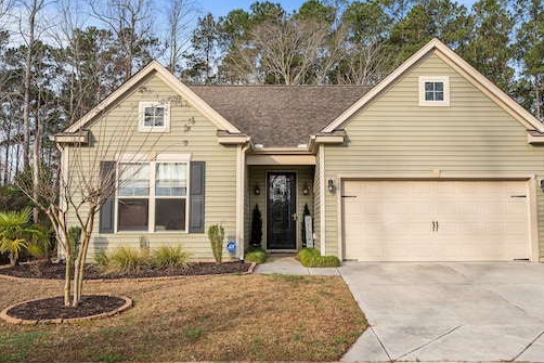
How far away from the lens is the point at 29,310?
19.6 feet

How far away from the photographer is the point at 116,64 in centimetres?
2073

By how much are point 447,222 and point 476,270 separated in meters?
1.49

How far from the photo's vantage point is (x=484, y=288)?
7.27 meters

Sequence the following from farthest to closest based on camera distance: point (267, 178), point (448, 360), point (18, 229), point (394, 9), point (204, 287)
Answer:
point (394, 9)
point (267, 178)
point (18, 229)
point (204, 287)
point (448, 360)

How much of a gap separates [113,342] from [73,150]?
705 cm

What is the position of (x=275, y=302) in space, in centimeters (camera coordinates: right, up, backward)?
(6, -178, -619)

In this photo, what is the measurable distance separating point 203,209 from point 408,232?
5.08 metres

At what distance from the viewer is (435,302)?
6403 millimetres

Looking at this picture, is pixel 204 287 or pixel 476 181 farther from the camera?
pixel 476 181

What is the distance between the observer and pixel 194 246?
10449 mm

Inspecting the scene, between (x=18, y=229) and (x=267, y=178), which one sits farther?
(x=267, y=178)

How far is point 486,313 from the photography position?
5.76 m

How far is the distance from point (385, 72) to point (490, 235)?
17083 millimetres

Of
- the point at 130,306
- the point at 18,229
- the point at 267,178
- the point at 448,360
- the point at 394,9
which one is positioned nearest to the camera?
the point at 448,360

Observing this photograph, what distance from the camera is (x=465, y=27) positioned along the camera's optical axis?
2481cm

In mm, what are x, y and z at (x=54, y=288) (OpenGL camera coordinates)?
(-3866, -1915, -7796)

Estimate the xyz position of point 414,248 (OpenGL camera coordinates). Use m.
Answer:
(3.48, -1.64, -10.06)

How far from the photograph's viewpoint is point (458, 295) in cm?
685

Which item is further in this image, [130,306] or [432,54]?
[432,54]

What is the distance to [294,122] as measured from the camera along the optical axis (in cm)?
1301

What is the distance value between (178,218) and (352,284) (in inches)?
192

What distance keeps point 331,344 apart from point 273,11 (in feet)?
84.4
